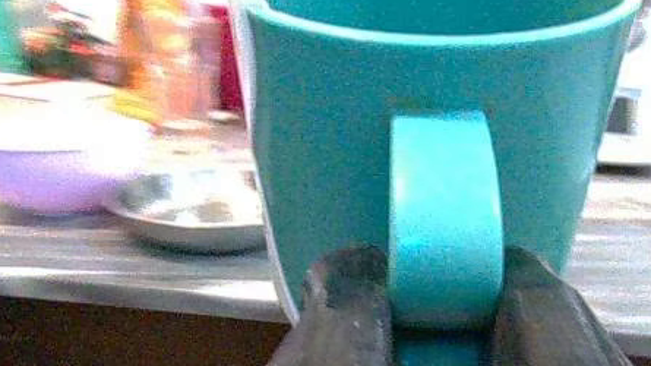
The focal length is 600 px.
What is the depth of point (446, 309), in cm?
8.0
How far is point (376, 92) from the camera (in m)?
0.087
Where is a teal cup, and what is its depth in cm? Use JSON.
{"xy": [429, 84], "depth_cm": 8.5}
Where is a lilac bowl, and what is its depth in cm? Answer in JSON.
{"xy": [49, 164], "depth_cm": 43.5}
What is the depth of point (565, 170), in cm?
10.3
